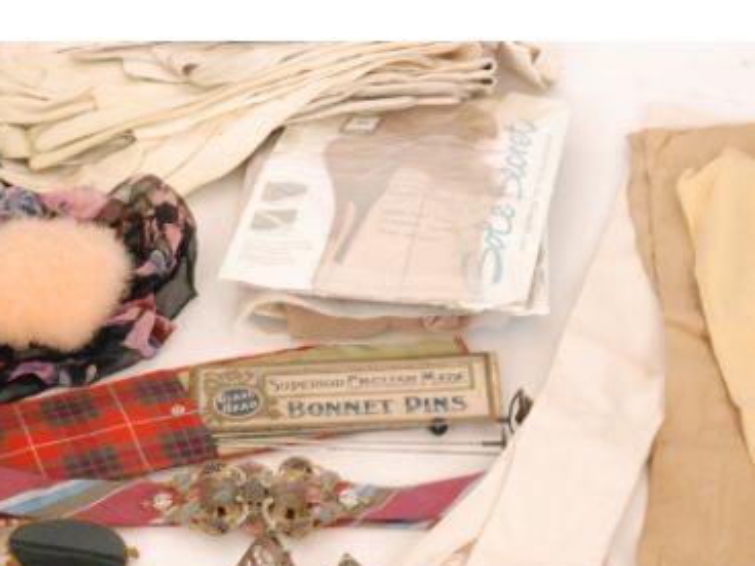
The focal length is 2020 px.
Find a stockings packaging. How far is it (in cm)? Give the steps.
Pixel: (407, 210)
Edge pixels: (234, 238), (550, 185)
Apparent span = √((550 - 234)² + (238 - 185)²) = 320 px
Real span ≈ 17.5 cm
Distance from the camera = focal length · real span / apparent span = 2020 · 17.5 / 320 = 110.5 cm
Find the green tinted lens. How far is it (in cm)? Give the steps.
Pixel: (68, 556)
Edge pixels: (9, 544), (124, 564)
Apparent span = √((124 - 9)² + (564 - 544)²) = 117 px
Real span ≈ 5.6 cm
Distance from the camera = focal length · real span / apparent span = 2020 · 5.6 / 117 = 96.7 cm
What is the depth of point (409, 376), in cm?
103.7
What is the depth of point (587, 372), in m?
1.034
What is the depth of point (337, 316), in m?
1.064
